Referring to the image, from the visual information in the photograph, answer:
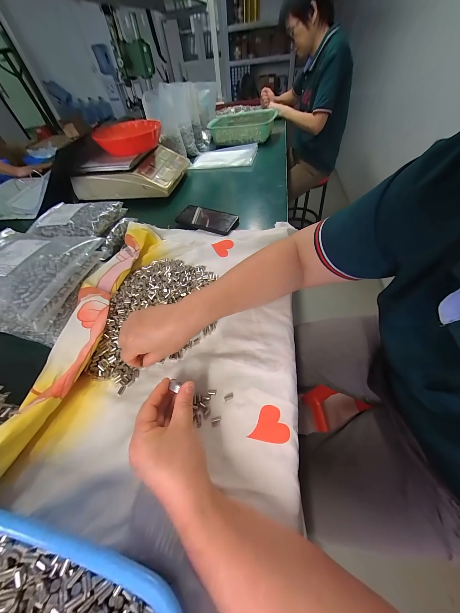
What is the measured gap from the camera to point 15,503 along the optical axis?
0.228 metres

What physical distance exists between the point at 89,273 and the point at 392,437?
63.3 cm

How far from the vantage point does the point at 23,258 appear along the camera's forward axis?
0.336 m

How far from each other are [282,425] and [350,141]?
5.430 feet

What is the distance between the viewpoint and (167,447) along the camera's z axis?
0.194 m

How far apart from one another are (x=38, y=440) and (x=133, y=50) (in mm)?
1590

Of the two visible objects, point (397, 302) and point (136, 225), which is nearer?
point (397, 302)

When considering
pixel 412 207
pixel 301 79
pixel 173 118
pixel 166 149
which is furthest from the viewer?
pixel 301 79

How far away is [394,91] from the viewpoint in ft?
3.623

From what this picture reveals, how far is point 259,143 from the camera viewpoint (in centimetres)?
87.4

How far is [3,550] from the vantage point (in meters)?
0.166

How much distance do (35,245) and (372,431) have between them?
2.284ft

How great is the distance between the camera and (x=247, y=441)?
24.3 centimetres

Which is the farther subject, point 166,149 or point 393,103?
point 393,103

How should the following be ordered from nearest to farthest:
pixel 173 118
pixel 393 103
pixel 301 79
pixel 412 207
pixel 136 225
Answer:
pixel 412 207 → pixel 136 225 → pixel 173 118 → pixel 301 79 → pixel 393 103

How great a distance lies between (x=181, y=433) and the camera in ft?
0.677

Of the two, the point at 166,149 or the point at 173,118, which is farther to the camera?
the point at 173,118

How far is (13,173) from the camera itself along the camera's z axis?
34.62 inches

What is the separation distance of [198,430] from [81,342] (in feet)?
0.757

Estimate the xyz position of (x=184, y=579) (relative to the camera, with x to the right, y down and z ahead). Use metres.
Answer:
(-0.041, 0.243, 0.183)

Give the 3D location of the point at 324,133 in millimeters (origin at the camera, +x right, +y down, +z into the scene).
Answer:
(540, -987, 1170)

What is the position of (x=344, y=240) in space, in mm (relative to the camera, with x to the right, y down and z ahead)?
(139, -81, 251)

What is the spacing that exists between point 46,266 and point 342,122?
1.522 metres
